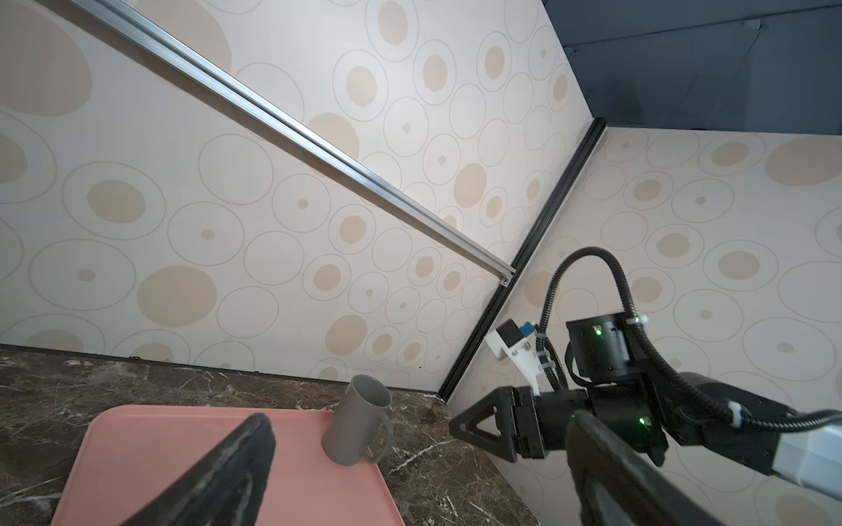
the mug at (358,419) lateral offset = Left 9.4 cm.
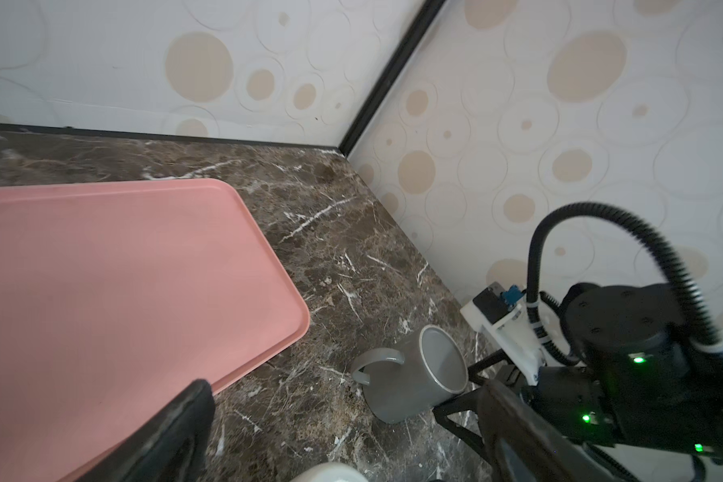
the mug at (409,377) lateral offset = Right 7.5 cm.
